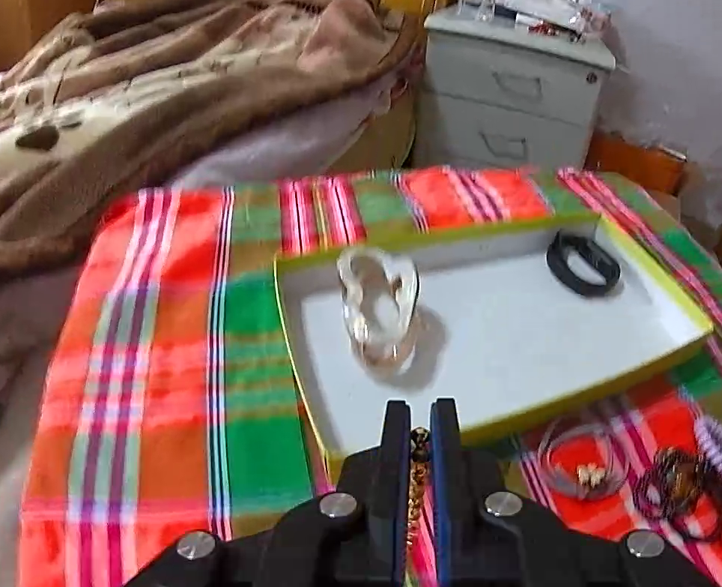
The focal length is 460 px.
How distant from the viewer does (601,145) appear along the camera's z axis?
1.036 metres

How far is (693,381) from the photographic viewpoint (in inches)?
10.35

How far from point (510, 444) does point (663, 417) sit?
11.2cm

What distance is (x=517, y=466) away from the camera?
0.736 ft

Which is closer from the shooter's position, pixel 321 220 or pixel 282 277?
pixel 282 277

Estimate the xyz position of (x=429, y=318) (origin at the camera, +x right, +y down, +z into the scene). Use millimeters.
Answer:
(45, 16, 304)

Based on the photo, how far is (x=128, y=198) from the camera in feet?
1.269

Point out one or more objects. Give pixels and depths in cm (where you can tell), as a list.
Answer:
- gold chain [418, 471]
- lilac coil [720, 441]: 21.1 cm
- tray [499, 340]: 29.0 cm
- clear clip [380, 306]

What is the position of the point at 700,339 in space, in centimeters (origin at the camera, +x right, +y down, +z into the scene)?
(23.4, 3.3, 25.6)

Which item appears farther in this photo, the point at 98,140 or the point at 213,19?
the point at 213,19

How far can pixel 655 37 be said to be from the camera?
98.4 cm

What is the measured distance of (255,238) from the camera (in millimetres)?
363

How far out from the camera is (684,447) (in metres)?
0.225

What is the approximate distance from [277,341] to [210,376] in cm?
4.9

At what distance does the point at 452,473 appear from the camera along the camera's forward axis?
3.49 inches

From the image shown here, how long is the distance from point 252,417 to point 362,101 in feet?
2.077

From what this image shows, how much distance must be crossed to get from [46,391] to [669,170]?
1.368m

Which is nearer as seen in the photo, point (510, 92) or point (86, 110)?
point (86, 110)
